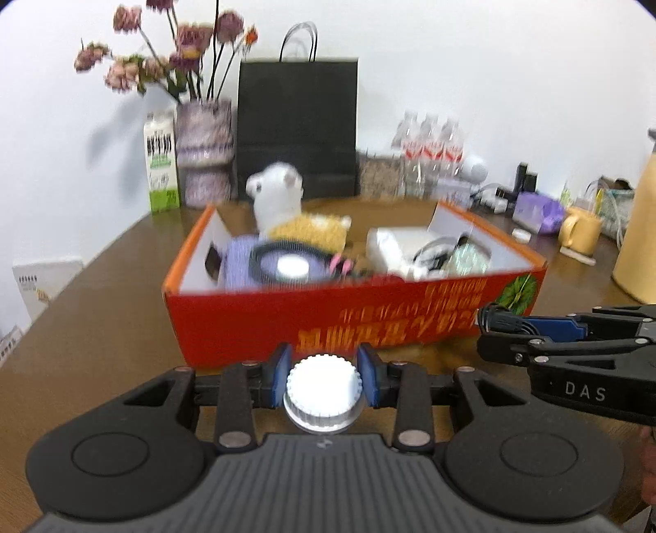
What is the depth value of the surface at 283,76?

roughly 0.541 meters

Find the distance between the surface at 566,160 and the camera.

roughly 0.787 meters

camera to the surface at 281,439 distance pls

roughly 0.060 meters

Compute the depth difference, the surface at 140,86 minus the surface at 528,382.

roughly 0.242 meters

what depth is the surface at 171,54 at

roughly 0.401 meters

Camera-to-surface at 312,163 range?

roughly 0.628 meters

